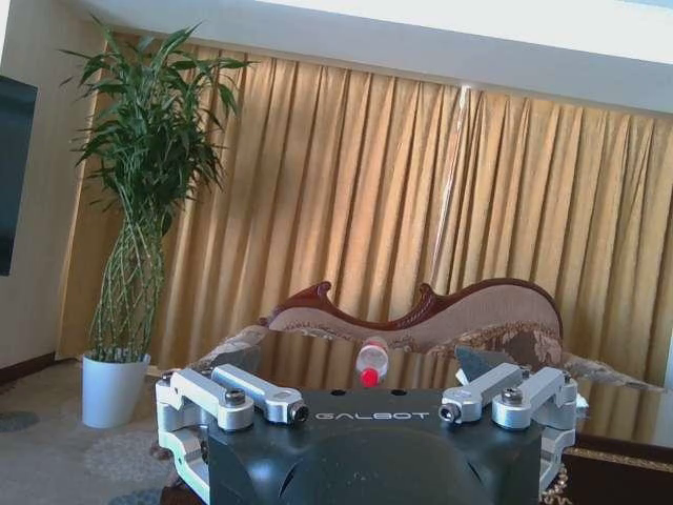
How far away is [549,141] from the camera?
9.510 feet

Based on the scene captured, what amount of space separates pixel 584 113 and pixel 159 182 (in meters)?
2.849

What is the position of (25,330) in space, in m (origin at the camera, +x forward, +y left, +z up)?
(2.551, 1.935, -0.451)

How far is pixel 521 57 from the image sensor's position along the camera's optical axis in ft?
7.314

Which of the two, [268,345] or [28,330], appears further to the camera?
[28,330]

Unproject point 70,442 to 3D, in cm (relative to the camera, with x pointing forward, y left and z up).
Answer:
(192.3, 124.8, -86.2)

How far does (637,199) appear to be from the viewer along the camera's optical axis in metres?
2.898

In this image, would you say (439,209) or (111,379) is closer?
(111,379)

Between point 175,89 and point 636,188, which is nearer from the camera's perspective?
point 175,89

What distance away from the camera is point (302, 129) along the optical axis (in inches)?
113.27

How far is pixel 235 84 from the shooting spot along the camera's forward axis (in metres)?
2.857

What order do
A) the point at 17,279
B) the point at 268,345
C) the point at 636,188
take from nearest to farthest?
1. the point at 268,345
2. the point at 17,279
3. the point at 636,188

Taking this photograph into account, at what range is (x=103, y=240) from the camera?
9.375 ft

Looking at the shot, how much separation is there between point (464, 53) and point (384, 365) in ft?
6.827

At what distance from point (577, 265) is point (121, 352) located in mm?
2959

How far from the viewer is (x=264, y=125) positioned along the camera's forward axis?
287.4 centimetres

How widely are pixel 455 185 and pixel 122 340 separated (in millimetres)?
2295

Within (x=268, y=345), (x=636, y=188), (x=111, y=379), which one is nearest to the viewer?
(x=268, y=345)

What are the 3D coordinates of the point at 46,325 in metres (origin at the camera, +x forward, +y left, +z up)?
(2.736, 1.936, -0.449)

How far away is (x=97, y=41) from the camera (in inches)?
108.78

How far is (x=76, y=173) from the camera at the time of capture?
2.775m

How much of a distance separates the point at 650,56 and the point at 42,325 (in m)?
3.841

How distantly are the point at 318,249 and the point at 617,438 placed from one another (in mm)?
2276
